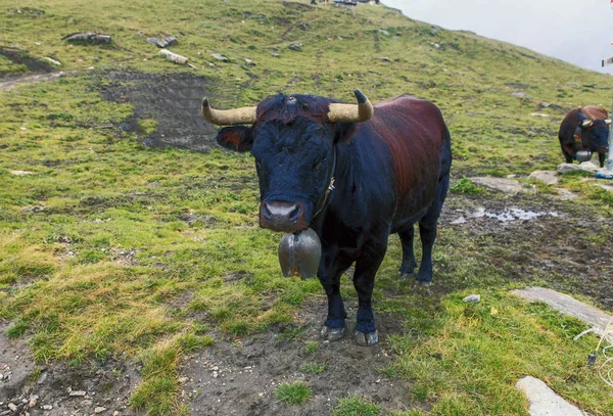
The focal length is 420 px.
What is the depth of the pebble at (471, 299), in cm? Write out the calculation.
Opposite edges: (462, 299), (480, 299)
Real size ≈ 21.9 cm
Size in the image = 480 − 462 = 18 px
Distance = focal length × real size / size in the image = 420 × 21.9 / 18 = 511.0 cm
